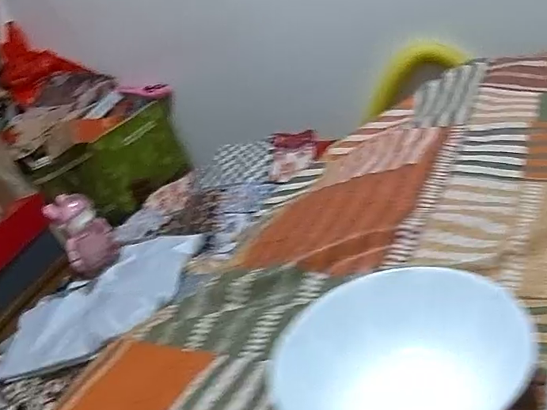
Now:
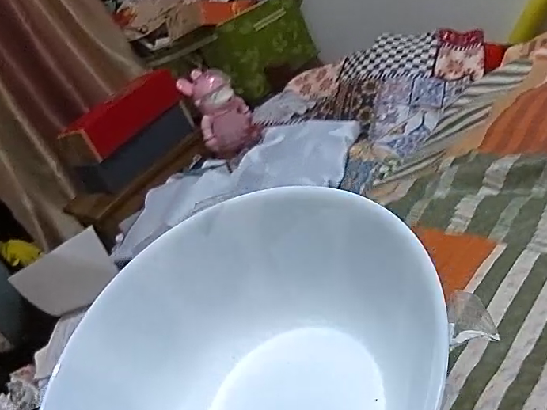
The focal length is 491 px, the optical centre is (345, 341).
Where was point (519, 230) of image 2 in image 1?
[240, 340]
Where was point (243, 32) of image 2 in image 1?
[114, 148]
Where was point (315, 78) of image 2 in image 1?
[170, 192]
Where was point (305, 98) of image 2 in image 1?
[160, 213]
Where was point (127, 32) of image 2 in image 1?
[12, 151]
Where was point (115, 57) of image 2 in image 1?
[3, 176]
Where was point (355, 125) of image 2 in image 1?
[198, 238]
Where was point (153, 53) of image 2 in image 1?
[35, 172]
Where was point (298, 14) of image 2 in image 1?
[167, 125]
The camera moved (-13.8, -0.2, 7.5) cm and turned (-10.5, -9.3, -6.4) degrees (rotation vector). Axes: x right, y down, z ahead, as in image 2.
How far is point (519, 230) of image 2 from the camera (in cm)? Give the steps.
In image 1: (240, 340)
Lens distortion: too large to triangulate
Depth ≈ 31.7 cm
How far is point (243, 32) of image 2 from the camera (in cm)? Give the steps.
In image 1: (114, 148)
Lens distortion: too large to triangulate
Depth ≈ 129.8 cm
